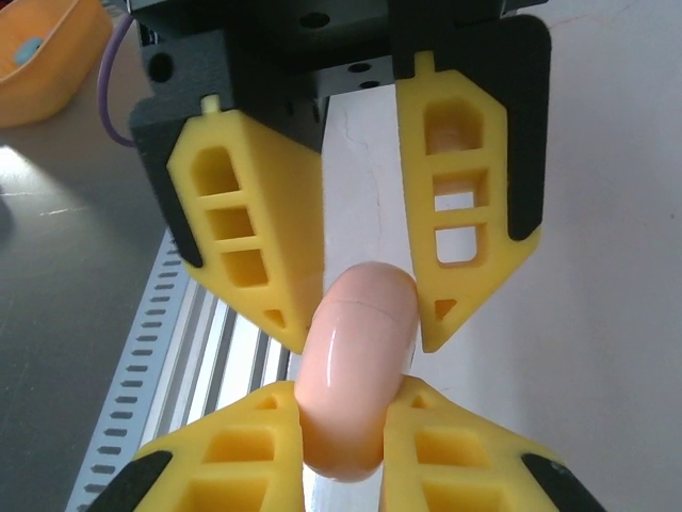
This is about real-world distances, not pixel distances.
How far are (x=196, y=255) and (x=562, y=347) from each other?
8.39 inches

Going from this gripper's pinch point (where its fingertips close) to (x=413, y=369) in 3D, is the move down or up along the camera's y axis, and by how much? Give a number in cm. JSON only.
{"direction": "down", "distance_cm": 3.4}

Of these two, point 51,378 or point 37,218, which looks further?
point 37,218

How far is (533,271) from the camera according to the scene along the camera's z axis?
25.9 cm

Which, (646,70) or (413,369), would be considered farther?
(646,70)

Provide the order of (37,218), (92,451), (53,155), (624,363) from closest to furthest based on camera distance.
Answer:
(624,363), (92,451), (37,218), (53,155)

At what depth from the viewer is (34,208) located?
448 mm

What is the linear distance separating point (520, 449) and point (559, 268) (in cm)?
22.1

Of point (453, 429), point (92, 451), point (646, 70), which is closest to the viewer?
point (453, 429)

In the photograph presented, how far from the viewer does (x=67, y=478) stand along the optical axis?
10.86 inches

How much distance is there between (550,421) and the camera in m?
0.21

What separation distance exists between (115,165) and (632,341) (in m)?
0.48

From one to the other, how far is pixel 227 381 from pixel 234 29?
0.24 metres

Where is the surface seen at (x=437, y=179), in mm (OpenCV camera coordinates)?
(20, -15, 83)

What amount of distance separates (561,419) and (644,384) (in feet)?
0.15

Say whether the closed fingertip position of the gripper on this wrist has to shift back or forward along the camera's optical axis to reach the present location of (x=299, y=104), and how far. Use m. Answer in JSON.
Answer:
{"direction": "forward", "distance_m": 0.031}

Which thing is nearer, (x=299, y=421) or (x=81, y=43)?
(x=299, y=421)

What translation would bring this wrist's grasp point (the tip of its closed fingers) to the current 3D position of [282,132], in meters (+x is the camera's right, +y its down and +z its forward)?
(-0.016, -0.066, 0.015)

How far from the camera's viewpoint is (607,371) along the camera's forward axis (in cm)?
21.9

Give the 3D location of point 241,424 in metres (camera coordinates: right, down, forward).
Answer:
(-0.016, 0.029, 0.071)

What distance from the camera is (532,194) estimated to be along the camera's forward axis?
0.08 metres

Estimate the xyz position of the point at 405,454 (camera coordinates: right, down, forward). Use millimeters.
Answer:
(10, 30, 63)

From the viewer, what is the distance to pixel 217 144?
3.41 inches

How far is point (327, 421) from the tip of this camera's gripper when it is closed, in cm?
2.0

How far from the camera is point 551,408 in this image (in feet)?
0.71

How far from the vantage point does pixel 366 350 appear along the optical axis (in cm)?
7.7

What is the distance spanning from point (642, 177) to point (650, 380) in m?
0.14
